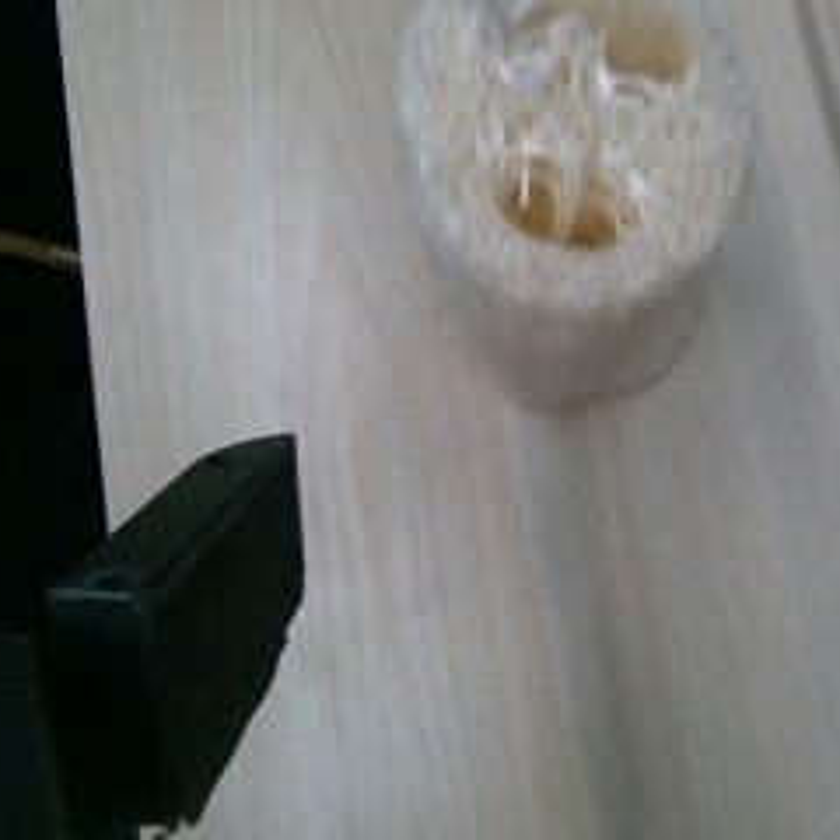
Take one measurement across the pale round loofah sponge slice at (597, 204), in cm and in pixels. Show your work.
Actual span ≈ 5.0 cm
Endpoints: (418, 204), (733, 204)
Apparent span = 733 - 418 = 315 px
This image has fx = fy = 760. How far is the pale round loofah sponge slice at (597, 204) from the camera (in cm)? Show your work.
Distance = focal length * actual span / apparent span = 760 * 5.0 / 315 = 12.1 cm
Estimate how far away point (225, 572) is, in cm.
7.6
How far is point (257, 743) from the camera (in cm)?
18.5
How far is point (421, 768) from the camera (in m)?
0.182
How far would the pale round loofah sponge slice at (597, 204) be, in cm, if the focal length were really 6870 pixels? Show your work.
Distance = focal length * actual span / apparent span = 6870 * 5.0 / 315 = 109.0 cm
